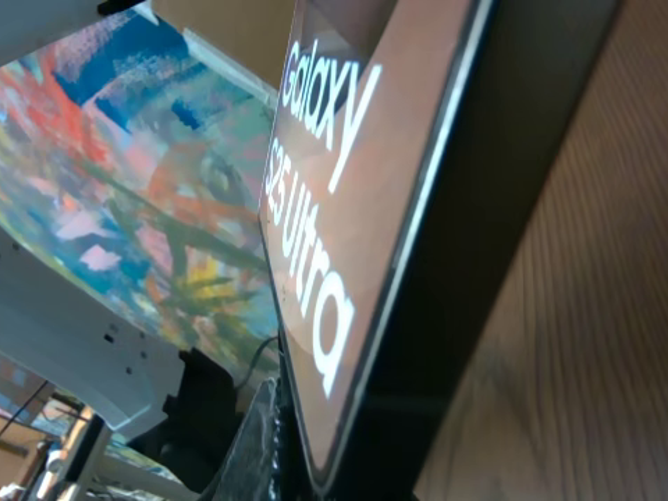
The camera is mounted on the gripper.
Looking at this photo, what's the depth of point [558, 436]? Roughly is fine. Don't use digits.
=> Twenty-six centimetres
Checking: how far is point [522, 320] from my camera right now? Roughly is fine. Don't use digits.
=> Thirty-two centimetres
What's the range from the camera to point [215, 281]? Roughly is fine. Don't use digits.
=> One hundred twenty-three centimetres
